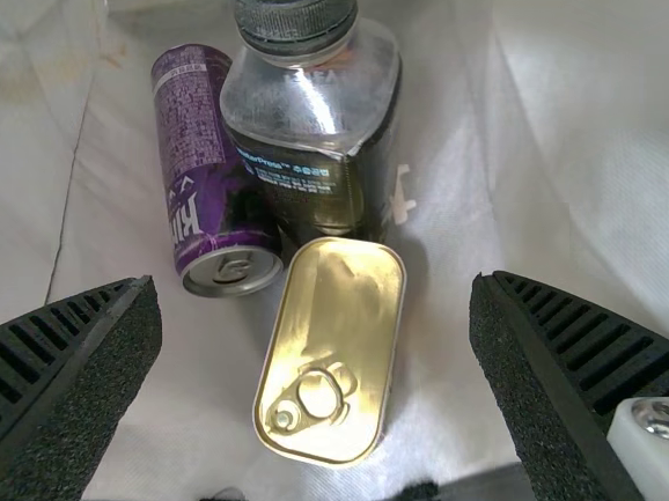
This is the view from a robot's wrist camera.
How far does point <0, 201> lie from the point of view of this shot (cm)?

About 30.4 cm.

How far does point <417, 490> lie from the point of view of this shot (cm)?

About 21.1 cm.

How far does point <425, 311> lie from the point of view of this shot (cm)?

About 25.1 cm.

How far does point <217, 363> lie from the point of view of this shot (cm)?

About 24.9 cm.

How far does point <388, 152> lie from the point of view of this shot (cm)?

About 17.0 cm.

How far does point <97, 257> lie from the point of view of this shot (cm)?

About 28.1 cm.

